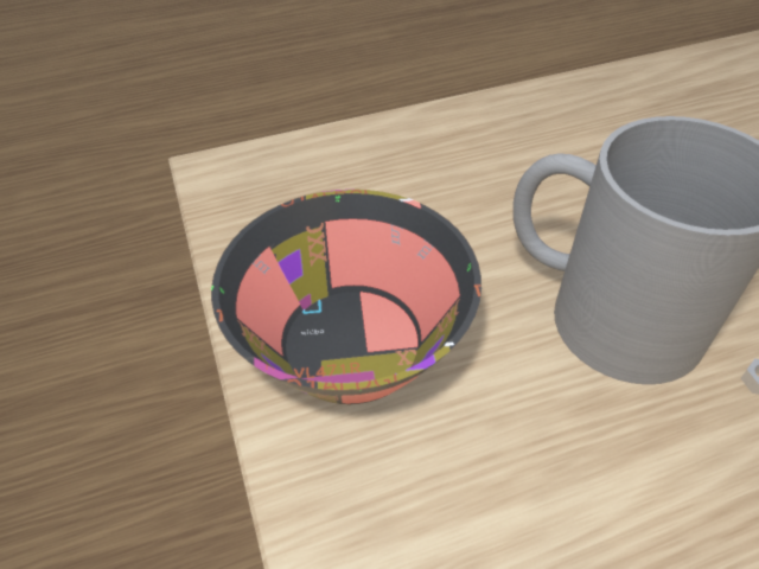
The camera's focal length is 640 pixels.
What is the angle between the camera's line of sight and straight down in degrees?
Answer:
42
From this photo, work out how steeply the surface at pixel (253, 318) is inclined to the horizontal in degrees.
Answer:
64
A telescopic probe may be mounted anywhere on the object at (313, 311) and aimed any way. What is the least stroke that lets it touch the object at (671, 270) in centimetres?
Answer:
3.7
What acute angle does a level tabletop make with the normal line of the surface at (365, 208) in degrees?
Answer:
23
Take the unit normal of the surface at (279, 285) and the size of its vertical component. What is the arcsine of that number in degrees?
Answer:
27
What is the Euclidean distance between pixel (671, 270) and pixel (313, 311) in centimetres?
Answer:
18.4
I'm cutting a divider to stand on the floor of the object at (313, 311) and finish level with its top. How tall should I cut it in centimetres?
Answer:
5.2
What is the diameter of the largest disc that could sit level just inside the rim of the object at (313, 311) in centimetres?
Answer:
12.1
